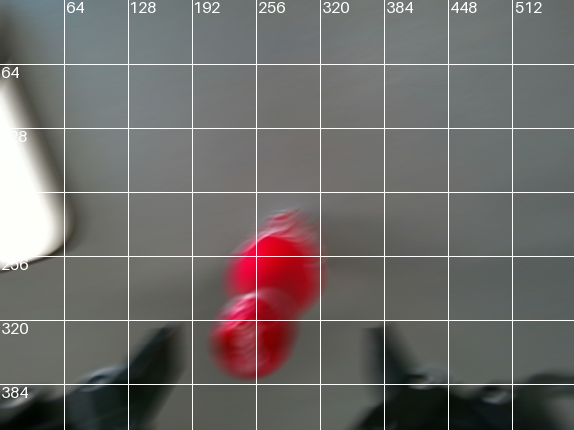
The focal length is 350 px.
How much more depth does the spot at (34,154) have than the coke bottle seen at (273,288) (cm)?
Approx. 14.9cm
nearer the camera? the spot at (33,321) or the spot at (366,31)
The spot at (366,31)
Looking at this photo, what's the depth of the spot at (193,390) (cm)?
Approx. 33.4cm
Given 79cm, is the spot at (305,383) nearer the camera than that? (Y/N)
Y
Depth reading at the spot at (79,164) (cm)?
Approx. 30.7cm
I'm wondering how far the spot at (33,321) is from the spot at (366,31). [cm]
Approx. 40.3cm
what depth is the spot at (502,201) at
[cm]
Approx. 29.4cm
